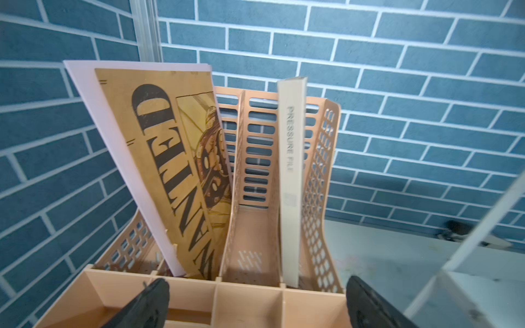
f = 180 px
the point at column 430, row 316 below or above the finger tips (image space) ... below
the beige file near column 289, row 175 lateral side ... right
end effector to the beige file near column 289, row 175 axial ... 3.5 inches
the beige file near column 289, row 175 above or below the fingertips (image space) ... above
